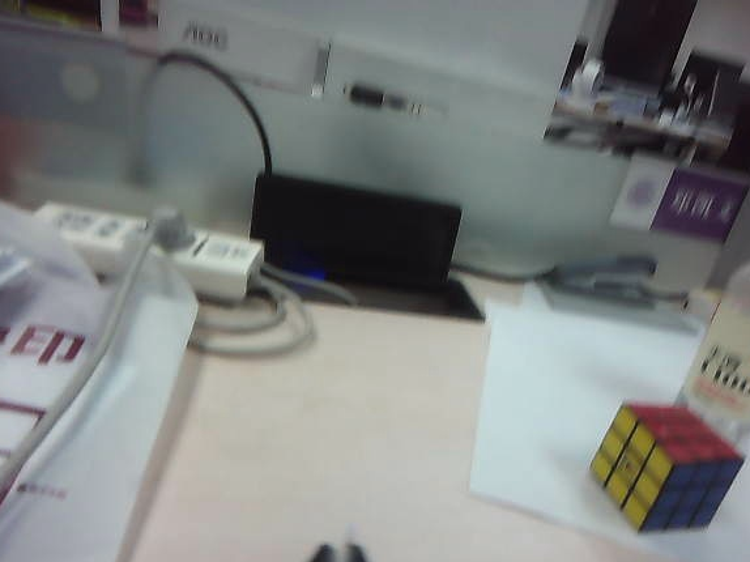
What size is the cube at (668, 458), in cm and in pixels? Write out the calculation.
Real size ≈ 8.7 cm
Edges: (632, 525), (693, 414)
Apparent size = √((693 − 632)² + (525 − 414)²) = 127 px
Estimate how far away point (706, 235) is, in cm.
77.8
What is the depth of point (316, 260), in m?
0.67
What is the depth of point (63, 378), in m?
0.34
